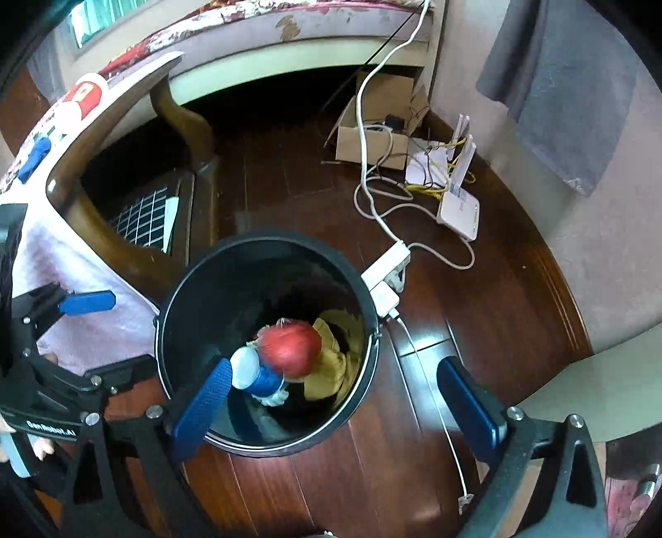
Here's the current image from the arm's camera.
Guess how far the surface at (244, 223) is from the lens. Reply in plain English.
The photo places the surface at (244, 223) at a depth of 60.8 cm.
Could you estimate how far the surface at (267, 469) is from the camera? Reply in plain English.
The scene depth at the surface at (267, 469) is 37.1 cm.
I'd like the distance from the camera to the surface at (148, 369). Reply in plain English.
The camera sees the surface at (148, 369) at a depth of 12.6 cm.
Depth of the surface at (200, 435) from the viewer? Reply in plain English.
From the lens, the surface at (200, 435) is about 7.6 cm away.
how far away is the surface at (356, 173) from the camera in this shot
Reply in plain English.
The distance between the camera and the surface at (356, 173) comes out to 66.4 cm.
